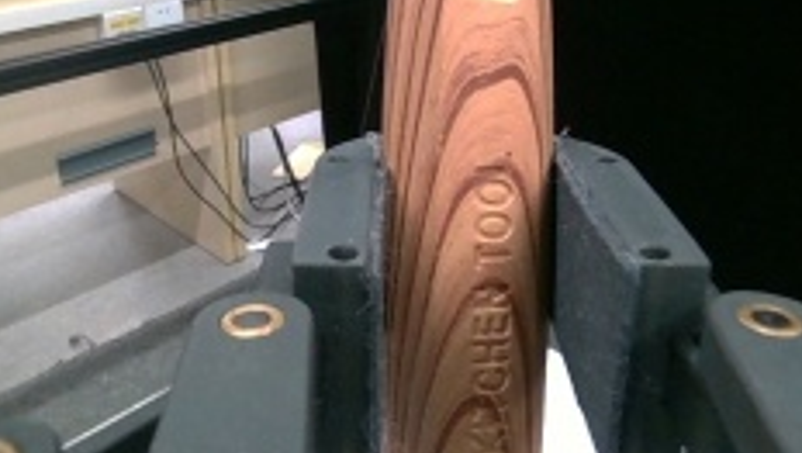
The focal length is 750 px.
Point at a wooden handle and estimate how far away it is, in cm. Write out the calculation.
Location: (464, 105)
Edges: (385, 162), (551, 162)
Size in the image = 551 - 385 = 166 px
Real size ≈ 2.2 cm
Depth = focal length · real size / size in the image = 750 · 2.2 / 166 = 9.9 cm
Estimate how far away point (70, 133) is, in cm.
146.8
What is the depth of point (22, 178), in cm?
142.6
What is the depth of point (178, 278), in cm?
179.2
